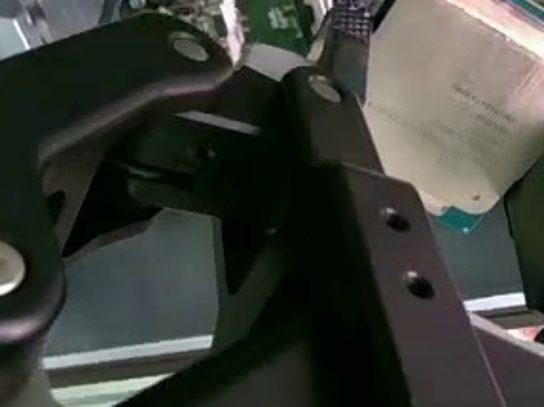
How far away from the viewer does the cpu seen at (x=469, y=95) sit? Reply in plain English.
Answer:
It's roughly 0.140 m from the lens.
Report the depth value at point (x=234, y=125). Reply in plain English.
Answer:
Point (x=234, y=125) sits about 0.104 m away.
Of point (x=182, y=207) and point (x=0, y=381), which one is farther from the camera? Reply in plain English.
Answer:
Point (x=182, y=207), it's more distant.
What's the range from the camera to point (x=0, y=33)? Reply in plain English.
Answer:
The depth is 0.340 m.
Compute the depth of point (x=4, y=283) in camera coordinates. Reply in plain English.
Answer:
Approximately 0.067 m.
